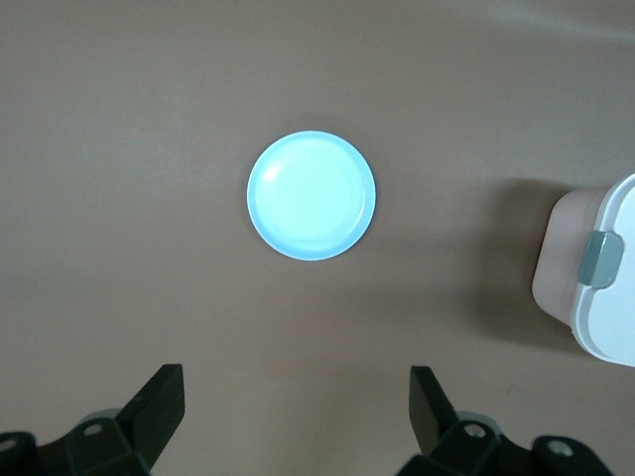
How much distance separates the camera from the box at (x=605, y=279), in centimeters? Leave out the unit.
44.3
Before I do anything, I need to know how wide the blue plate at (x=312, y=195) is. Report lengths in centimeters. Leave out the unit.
18.7
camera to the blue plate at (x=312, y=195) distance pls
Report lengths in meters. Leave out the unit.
0.571
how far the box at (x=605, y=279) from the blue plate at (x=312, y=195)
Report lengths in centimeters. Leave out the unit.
38.4
